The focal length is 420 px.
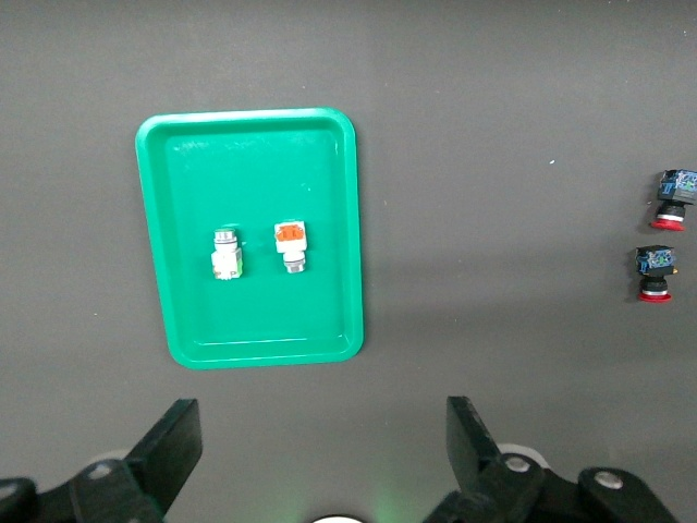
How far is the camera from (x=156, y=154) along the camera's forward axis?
0.518 m

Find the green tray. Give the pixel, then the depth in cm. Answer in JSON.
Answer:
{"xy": [328, 218], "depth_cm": 56.0}

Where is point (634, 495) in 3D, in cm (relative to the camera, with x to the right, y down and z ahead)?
(6.2, 5.0, 9.2)

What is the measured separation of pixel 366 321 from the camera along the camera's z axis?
60.0cm

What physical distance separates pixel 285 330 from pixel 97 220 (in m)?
0.288

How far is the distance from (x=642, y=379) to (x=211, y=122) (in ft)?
2.363

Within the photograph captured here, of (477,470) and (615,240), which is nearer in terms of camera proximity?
(477,470)

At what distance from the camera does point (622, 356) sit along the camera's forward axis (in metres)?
0.631

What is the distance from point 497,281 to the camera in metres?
0.594

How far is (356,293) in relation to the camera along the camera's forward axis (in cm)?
56.1

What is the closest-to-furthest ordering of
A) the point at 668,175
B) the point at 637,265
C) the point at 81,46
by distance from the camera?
the point at 81,46 → the point at 668,175 → the point at 637,265

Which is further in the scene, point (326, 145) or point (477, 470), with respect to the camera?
point (326, 145)

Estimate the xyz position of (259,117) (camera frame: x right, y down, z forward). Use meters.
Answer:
(-0.111, -0.180, 0.509)

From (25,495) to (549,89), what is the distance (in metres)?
0.611

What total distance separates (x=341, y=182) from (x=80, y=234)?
352mm

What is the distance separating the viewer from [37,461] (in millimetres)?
635

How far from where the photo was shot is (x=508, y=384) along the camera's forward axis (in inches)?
24.98

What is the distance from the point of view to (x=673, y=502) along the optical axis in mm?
703
